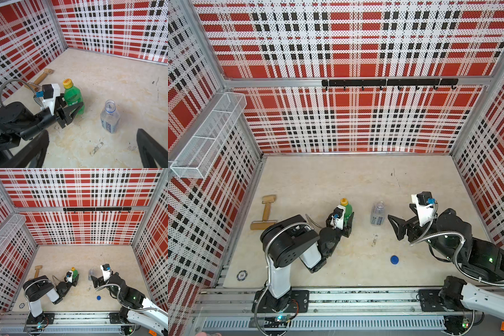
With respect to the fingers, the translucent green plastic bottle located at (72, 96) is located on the left.
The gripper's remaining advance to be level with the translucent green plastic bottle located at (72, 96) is 24 cm.
